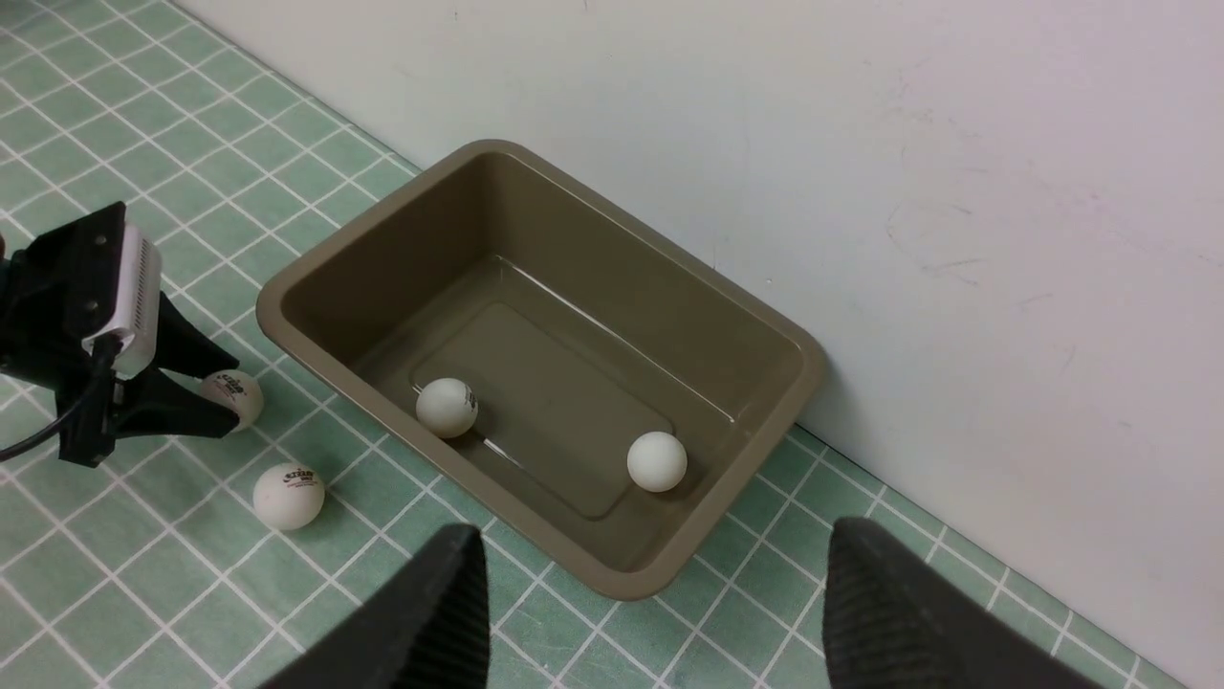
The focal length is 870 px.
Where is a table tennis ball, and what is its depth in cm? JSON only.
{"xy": [656, 451], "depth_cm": 56.7}
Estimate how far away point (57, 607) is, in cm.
49.4
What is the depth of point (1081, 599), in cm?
58.2
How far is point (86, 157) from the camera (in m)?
0.682
